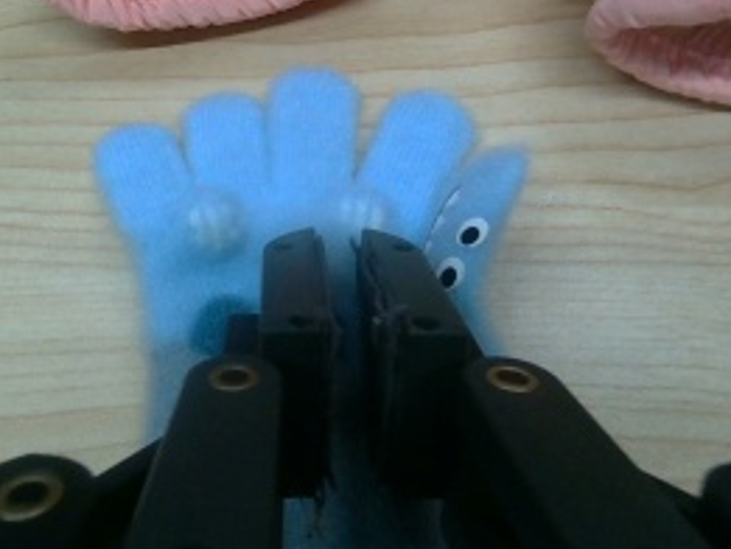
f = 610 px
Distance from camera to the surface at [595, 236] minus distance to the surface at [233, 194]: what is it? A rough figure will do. 22mm
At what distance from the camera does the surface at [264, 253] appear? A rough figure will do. 91mm
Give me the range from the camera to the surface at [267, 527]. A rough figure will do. 49mm
